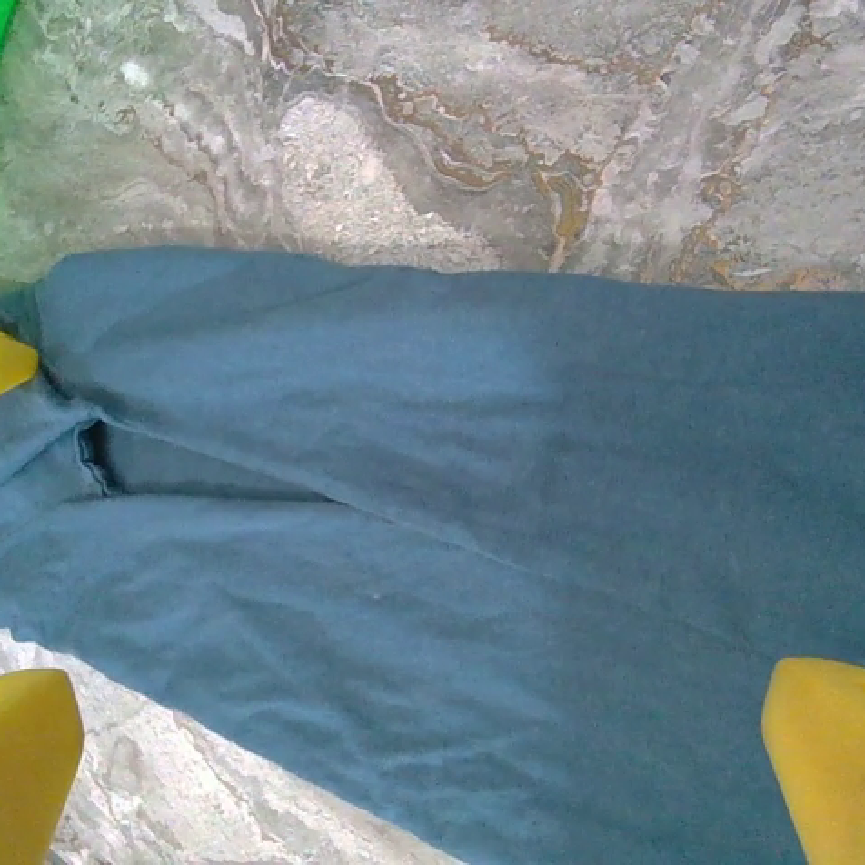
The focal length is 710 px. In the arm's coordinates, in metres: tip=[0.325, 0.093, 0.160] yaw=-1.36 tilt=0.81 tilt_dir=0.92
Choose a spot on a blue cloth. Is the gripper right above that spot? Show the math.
Blue cloth: at (478, 546)
Where the gripper would land: (695, 597)
Gap right in the image ~ -0.073 m
Gap up in the image ~ 0.016 m
Image right, in the arm's axes = (cos(yaw), sin(yaw)) = (cos(-1.36), sin(-1.36)) = (0.209, -0.978)
Image up, in the arm's axes = (-sin(yaw), cos(yaw)) = (0.978, 0.209)
Move = gap right * image right + gap up * image up = -0.073 * (0.209, -0.978) + 0.016 * (0.978, 0.209) = (0.000, 0.075) m
New position = tip + move = (0.325, 0.093) + (0.000, 0.075) = (0.325, 0.168) m
Distance to move = sqrt(0.000**2 + 0.075**2) = 0.075 m
Lined up (within 0.02 m)? 0.075 >= 0.02, so no
